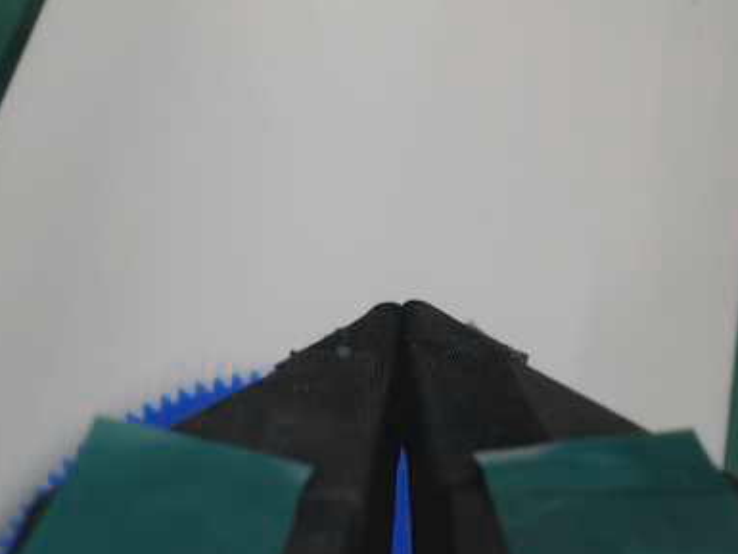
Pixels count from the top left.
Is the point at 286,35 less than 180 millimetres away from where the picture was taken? No.
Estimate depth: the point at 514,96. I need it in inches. The point at 514,96 sits about 16.0 inches away.
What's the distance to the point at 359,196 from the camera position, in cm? Close to 38.6 centimetres.
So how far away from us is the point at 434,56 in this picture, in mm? 413 millimetres.
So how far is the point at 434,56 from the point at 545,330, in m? That's roughly 0.107 metres.
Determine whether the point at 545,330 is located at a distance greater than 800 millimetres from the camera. No.
